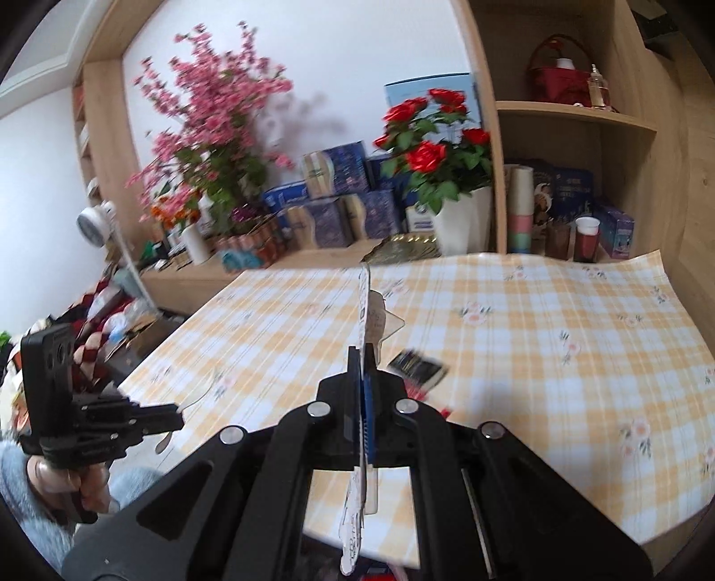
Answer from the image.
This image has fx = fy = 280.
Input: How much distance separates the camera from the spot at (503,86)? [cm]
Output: Roughly 57.6 centimeters.
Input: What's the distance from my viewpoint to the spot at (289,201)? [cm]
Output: Roughly 101.8 centimeters.
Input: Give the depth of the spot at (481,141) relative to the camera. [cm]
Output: Roughly 49.0 centimeters.
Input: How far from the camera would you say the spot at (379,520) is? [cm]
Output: Roughly 20.0 centimeters.
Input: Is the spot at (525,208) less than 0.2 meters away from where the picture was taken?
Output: No.
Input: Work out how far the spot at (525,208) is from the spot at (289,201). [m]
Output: Roughly 0.828 meters.
